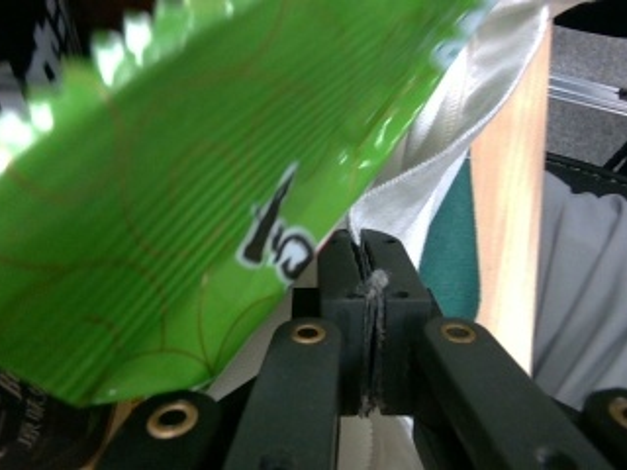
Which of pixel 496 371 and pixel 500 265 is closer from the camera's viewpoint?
pixel 496 371

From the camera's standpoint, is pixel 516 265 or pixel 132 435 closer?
pixel 132 435

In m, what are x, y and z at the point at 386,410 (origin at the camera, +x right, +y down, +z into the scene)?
(0.014, 0.034, 0.082)

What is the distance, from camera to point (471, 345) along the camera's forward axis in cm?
6.7

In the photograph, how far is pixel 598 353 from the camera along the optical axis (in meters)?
0.22

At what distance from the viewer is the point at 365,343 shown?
81mm

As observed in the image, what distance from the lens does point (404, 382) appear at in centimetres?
8.1

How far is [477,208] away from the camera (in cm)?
20.4

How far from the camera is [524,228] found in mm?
202

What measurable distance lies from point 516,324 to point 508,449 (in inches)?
5.96

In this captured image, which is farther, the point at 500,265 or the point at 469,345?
the point at 500,265

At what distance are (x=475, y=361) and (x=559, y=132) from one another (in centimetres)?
112.5

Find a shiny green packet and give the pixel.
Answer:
(149, 196)

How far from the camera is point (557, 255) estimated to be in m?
0.24

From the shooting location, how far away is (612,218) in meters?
0.25

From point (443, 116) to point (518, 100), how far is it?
3.86 inches

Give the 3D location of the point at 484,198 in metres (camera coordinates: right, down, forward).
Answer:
(0.084, -0.018, 0.207)

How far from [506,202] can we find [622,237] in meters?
0.09
